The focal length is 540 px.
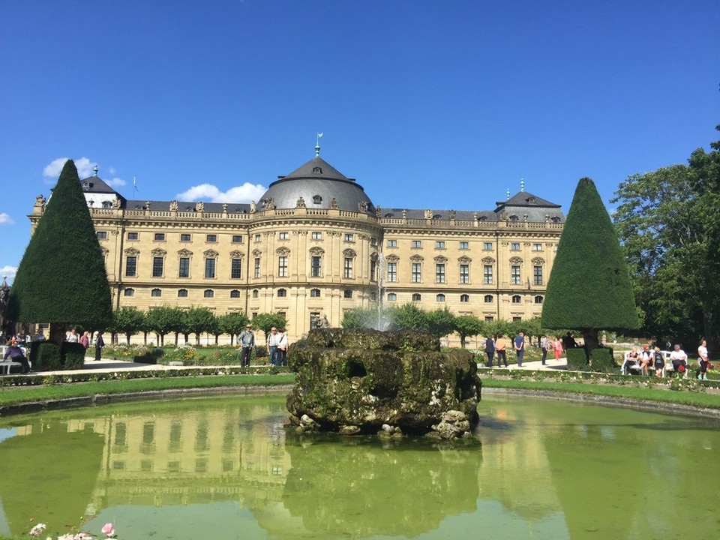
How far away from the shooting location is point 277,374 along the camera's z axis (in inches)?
858

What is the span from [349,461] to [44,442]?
589 cm

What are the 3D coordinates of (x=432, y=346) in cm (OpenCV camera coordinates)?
(164, 172, 1227)

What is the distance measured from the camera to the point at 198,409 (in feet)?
48.2

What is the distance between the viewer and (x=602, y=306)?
25.7m

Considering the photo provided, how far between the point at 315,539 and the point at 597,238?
2452 cm

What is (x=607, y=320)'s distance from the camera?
2562 cm

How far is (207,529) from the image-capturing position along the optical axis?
20.1ft

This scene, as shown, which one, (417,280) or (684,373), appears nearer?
(684,373)

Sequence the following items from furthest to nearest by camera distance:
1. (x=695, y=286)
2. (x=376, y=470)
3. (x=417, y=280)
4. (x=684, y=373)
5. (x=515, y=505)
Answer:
(x=417, y=280)
(x=695, y=286)
(x=684, y=373)
(x=376, y=470)
(x=515, y=505)

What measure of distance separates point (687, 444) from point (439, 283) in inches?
1891

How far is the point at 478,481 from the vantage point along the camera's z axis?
26.8 ft

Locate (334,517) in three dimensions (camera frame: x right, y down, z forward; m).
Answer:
(-0.30, 2.97, 6.49)

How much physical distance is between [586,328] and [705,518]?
2163cm

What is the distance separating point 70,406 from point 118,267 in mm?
44461

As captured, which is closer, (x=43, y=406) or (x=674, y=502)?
(x=674, y=502)

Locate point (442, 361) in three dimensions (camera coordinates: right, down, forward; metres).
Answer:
(1.68, 1.87, 11.12)

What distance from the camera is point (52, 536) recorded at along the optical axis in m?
5.18

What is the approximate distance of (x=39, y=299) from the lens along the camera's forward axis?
2375 centimetres

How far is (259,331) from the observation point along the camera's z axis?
50.9 meters

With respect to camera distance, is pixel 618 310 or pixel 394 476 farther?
pixel 618 310

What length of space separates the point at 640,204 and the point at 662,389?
3016cm

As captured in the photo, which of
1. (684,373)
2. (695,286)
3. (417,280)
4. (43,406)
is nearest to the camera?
(43,406)
